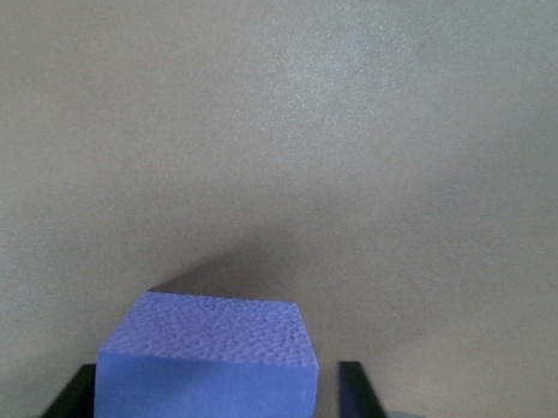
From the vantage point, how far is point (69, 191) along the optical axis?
0.172 meters

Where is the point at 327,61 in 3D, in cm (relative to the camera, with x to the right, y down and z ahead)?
(1.8, -5.5, 17.5)

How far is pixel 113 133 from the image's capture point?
0.562 feet

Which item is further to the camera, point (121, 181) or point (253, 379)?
point (121, 181)

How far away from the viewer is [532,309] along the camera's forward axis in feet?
0.626

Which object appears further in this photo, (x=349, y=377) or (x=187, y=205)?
(x=187, y=205)

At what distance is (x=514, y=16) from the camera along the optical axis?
7.06 inches

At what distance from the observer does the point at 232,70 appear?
173mm

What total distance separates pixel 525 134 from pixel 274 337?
0.125 m

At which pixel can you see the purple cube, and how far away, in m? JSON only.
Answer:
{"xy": [204, 392], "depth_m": 0.123}

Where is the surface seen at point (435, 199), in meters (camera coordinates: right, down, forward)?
(0.060, -0.004, 0.183)

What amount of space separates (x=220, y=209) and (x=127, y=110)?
5.1cm

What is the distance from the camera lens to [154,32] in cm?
16.9

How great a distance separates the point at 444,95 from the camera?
0.590ft

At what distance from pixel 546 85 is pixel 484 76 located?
0.082 ft

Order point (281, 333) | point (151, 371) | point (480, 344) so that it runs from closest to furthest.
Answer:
point (151, 371) < point (281, 333) < point (480, 344)

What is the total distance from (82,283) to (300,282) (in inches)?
3.34

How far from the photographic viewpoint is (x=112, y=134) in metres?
0.171
